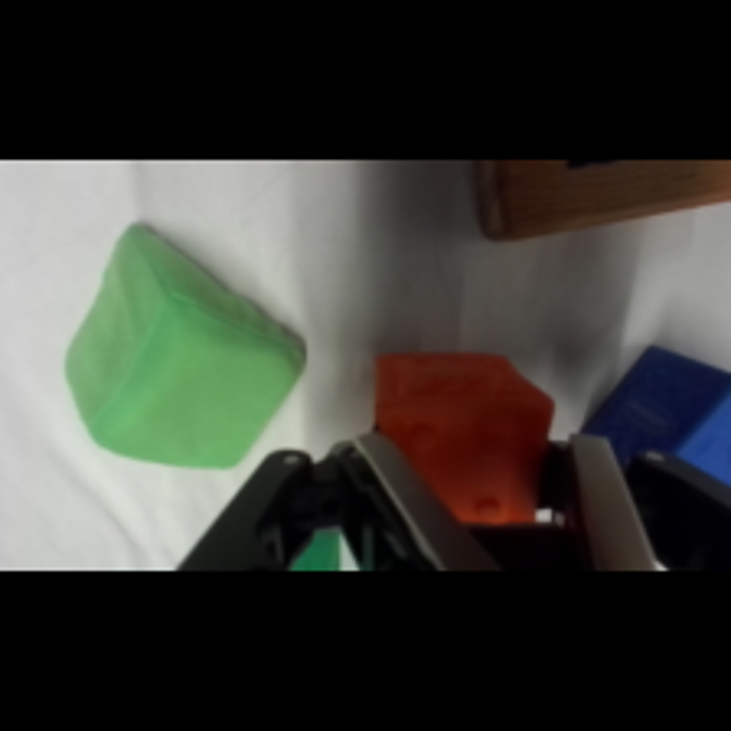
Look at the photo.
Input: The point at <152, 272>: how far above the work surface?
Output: Its height is 0.033 m.
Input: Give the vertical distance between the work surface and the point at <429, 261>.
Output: Its height is 0.000 m.
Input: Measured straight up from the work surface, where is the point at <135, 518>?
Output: It's 0.000 m up.
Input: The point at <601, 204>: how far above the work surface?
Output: Its height is 0.038 m.
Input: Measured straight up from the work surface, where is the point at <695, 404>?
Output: Its height is 0.042 m.
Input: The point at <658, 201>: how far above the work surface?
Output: Its height is 0.038 m.
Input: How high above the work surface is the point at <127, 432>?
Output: Its height is 0.044 m.
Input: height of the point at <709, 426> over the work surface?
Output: Its height is 0.050 m.
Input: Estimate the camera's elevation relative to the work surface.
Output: The camera is at 0.188 m.
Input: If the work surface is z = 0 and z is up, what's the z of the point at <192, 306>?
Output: Its height is 0.039 m.
